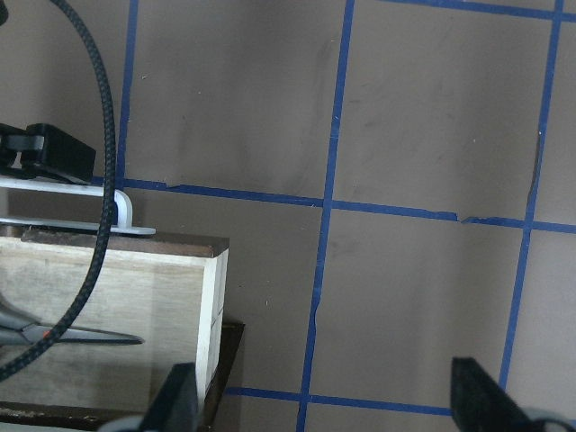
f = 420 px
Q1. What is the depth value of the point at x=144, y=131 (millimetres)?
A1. 485

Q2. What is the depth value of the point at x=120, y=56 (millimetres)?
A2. 478

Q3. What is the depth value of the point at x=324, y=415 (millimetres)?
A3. 511

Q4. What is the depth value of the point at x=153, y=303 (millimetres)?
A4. 377

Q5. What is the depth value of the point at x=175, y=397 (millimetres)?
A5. 121

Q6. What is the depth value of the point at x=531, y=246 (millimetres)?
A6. 494

